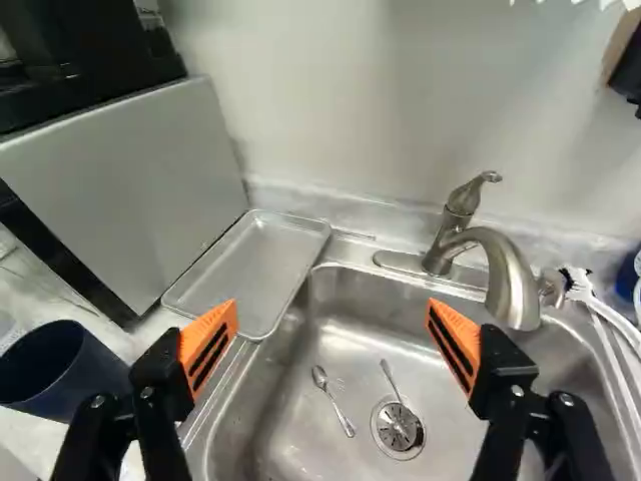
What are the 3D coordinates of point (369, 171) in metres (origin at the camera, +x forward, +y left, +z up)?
(0.500, -0.085, 0.167)

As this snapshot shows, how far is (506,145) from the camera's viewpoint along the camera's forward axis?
389 mm

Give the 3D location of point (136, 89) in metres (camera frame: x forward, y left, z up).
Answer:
(0.314, 0.262, 0.220)

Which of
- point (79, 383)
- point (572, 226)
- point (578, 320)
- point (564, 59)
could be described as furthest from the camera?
point (572, 226)

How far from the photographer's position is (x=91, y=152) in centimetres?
26.1

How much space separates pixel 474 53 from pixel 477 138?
0.122 metres

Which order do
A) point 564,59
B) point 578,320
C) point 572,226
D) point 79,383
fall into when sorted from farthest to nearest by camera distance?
point 572,226 > point 578,320 > point 564,59 > point 79,383

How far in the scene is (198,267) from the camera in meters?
0.470

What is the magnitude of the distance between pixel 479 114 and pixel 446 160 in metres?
0.084

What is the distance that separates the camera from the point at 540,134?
0.363 metres

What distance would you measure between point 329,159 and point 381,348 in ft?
1.468

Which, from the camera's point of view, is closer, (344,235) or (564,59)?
(564,59)

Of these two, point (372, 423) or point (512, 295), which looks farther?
point (372, 423)

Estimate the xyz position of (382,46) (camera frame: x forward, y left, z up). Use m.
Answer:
(0.357, -0.081, 0.313)

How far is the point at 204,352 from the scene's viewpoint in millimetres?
134

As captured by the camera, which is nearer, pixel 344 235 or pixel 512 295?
pixel 512 295

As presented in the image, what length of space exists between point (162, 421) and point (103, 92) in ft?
1.259

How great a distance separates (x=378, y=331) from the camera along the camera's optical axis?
0.563 m

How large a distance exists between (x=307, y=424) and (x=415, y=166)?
553 mm

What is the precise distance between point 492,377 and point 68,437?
174mm

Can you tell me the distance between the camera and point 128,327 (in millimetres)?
399

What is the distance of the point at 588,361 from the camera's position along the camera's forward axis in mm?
356

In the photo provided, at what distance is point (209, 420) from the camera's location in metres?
0.309
